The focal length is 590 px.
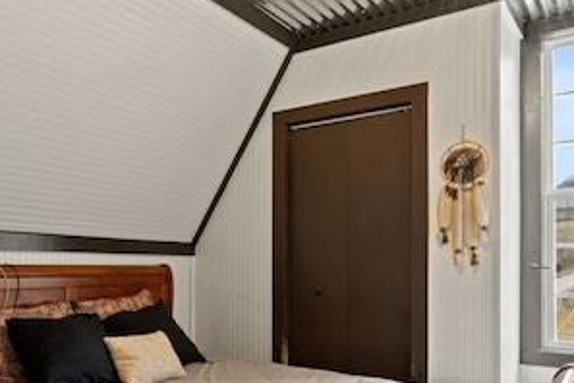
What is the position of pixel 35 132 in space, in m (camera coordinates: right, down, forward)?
(-1.24, -0.29, 2.82)

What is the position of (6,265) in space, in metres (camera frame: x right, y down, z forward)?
(-1.48, 0.39, 2.93)

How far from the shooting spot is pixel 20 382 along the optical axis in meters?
2.53

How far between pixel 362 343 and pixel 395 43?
1773 millimetres

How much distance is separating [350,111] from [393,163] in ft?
1.41

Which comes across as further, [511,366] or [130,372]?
[511,366]

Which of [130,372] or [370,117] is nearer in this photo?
[130,372]

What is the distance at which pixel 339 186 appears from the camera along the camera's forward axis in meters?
3.81

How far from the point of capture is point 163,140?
11.5ft

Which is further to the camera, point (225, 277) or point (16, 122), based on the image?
point (225, 277)

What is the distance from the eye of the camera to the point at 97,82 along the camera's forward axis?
2.91 meters

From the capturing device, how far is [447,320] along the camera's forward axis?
3355mm

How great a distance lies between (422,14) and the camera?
3.64 meters

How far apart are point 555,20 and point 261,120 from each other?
5.96ft

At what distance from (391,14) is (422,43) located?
0.88 ft

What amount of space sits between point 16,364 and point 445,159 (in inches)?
97.8

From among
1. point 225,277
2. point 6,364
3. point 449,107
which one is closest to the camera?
point 6,364

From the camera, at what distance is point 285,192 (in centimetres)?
396

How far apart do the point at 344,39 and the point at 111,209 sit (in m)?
1.77

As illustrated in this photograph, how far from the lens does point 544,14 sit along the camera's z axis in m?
3.93

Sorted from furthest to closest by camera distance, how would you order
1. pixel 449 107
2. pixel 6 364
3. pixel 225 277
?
pixel 225 277 → pixel 449 107 → pixel 6 364

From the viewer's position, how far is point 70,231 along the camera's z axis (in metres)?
3.37

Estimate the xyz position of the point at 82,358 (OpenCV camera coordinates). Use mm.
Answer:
(-935, 761, 2531)
